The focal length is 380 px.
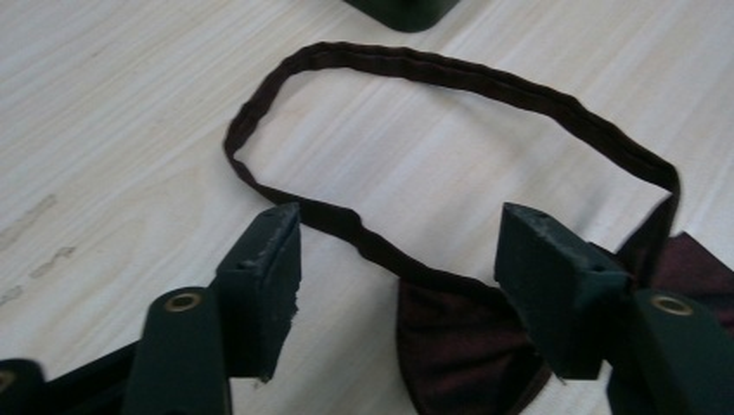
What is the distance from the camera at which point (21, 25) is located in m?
0.196

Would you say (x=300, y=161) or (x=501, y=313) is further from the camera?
(x=300, y=161)

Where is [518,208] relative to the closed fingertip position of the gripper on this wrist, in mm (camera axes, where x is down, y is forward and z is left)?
(-7, -16, -30)

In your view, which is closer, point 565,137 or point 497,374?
point 497,374

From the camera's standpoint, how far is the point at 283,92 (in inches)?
6.92

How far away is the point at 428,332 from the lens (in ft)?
0.434

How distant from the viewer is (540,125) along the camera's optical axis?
166 millimetres

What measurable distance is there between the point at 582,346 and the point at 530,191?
93 mm

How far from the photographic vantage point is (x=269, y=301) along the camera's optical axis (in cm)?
7.4

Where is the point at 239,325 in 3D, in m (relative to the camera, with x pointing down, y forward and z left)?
(0.022, 0.071, 0.024)

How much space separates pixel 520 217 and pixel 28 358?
0.576 feet

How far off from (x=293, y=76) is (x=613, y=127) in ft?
0.465

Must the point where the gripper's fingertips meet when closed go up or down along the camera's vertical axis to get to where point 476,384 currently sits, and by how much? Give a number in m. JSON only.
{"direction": "down", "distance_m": 0.051}

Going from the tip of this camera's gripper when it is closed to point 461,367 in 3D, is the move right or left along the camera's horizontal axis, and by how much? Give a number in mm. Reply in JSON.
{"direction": "right", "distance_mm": 22}

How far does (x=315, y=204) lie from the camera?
15.2 centimetres

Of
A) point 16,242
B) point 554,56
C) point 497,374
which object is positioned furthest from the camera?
point 554,56

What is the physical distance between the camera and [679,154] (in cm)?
15.9

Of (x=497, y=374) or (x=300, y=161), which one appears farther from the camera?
(x=300, y=161)

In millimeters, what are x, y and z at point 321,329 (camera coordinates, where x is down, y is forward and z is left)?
(45, 138, 17)

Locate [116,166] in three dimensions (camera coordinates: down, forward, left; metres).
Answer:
(-0.018, 0.164, 0.110)

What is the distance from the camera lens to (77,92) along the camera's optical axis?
180mm

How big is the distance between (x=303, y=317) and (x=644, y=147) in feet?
0.522

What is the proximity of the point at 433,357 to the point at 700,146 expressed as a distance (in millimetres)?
147

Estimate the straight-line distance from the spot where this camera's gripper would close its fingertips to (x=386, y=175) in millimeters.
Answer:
50

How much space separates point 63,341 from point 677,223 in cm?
24.0

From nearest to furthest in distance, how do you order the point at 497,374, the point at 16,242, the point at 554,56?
the point at 497,374 < the point at 16,242 < the point at 554,56

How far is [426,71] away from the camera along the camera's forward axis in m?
0.171
